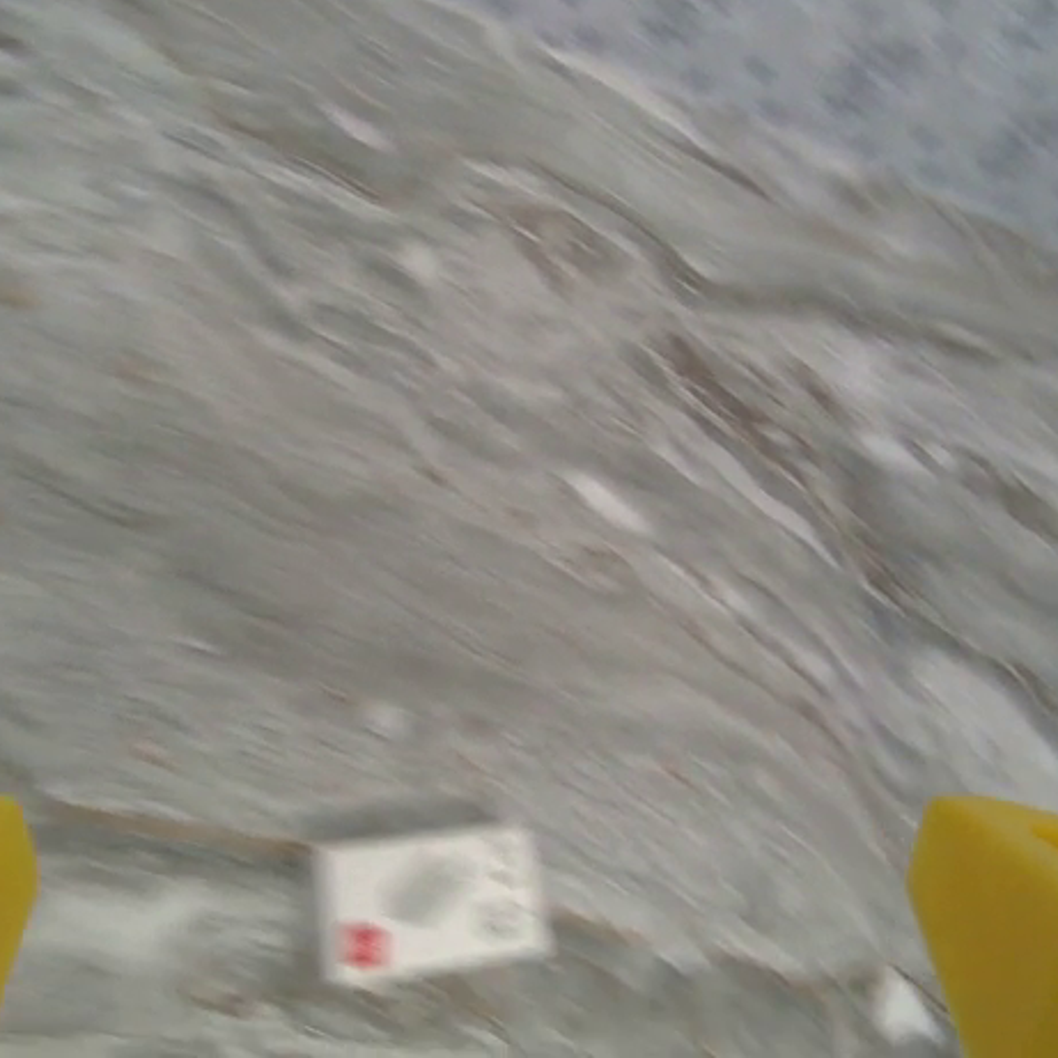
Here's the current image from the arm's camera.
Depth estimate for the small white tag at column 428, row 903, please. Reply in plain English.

The small white tag at column 428, row 903 appears at a camera distance of 216 millimetres.

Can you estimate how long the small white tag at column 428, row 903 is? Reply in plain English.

In real life, the small white tag at column 428, row 903 is about 57 millimetres long.

